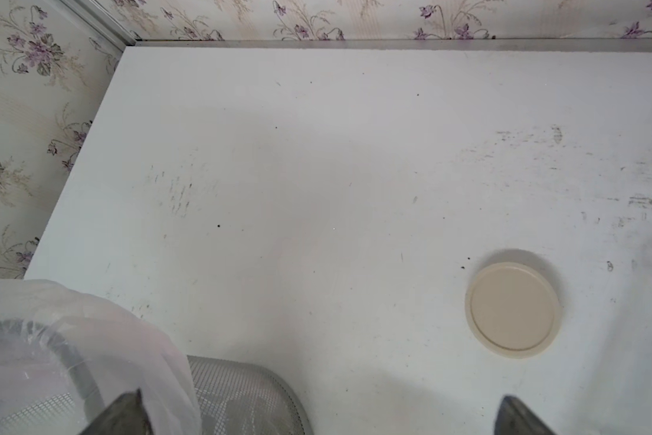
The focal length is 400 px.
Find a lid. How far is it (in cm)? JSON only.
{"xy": [513, 308], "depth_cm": 37.3}
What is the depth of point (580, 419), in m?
0.33
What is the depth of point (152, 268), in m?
0.57
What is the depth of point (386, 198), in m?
0.46
